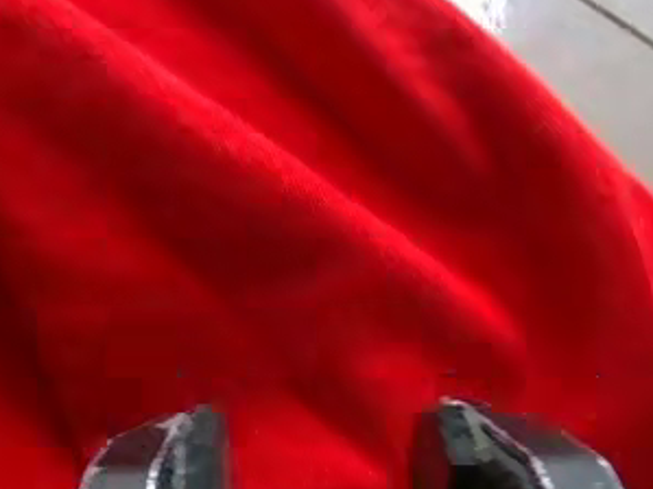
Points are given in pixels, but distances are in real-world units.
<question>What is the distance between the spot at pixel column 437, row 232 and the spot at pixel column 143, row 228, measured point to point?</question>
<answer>They're about 3.9 centimeters apart.</answer>
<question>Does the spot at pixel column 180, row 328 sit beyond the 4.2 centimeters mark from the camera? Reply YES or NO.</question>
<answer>YES</answer>
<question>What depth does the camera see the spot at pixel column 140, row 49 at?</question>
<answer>I'd estimate 12.1 centimeters.</answer>
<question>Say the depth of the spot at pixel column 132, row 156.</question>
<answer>10.2 centimeters from the camera.</answer>
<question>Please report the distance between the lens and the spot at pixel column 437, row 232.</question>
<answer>It's 11.7 centimeters away.</answer>
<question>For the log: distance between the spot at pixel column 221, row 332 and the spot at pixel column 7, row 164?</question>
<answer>About 3.2 centimeters.</answer>
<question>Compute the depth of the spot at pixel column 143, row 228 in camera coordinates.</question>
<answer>The depth is 10.2 centimeters.</answer>
